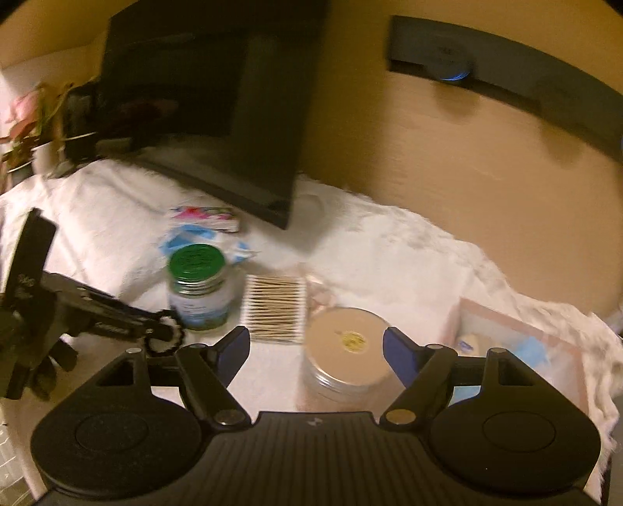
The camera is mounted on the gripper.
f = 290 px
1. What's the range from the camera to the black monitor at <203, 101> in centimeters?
About 34.3 cm
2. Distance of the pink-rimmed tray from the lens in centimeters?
About 27.7 cm
